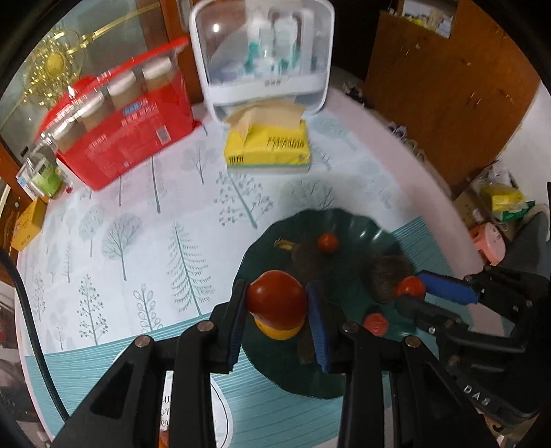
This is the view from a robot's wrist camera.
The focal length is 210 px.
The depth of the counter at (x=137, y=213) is 316 millimetres.
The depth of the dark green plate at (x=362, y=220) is 273 millimetres.
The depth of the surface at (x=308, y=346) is 201 millimetres.
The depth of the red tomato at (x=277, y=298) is 106 millimetres.
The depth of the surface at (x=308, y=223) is 277 millimetres.
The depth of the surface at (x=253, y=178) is 338 millimetres.
